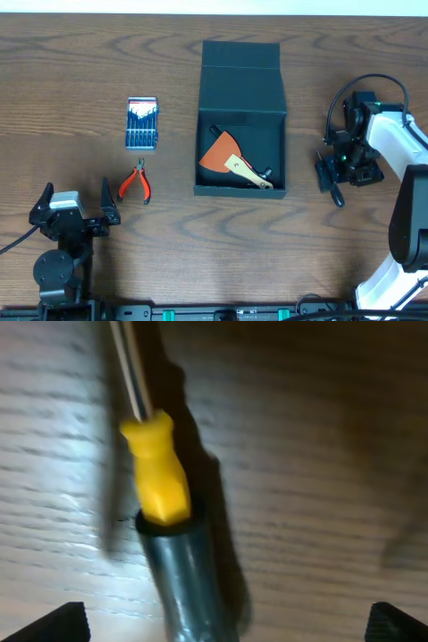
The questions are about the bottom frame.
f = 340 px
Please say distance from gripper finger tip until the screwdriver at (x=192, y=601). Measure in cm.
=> The Euclidean distance from the gripper fingertips to the screwdriver at (x=192, y=601) is 1.4 cm.
